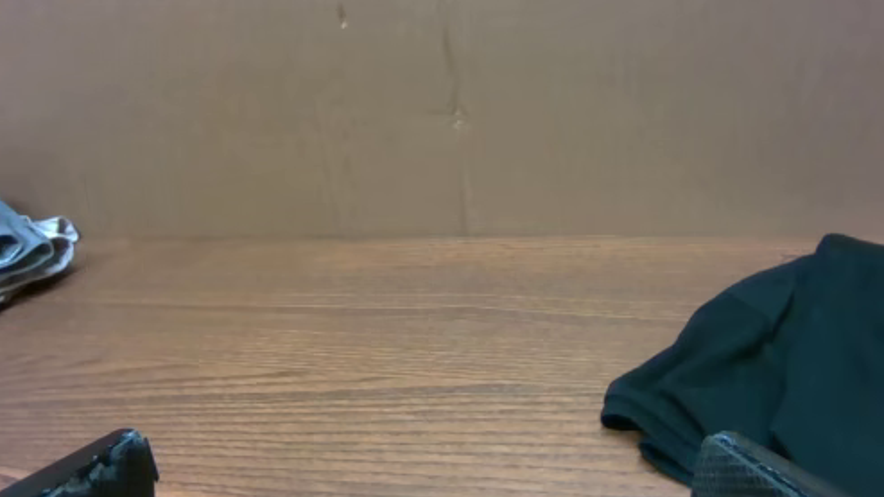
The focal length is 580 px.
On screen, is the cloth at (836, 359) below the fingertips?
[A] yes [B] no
[B] no
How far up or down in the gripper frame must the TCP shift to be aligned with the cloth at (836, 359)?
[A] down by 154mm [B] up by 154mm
[A] down by 154mm
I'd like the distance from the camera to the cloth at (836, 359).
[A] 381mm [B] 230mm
[A] 381mm
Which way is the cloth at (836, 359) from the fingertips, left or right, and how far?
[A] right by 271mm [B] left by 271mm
[A] right by 271mm
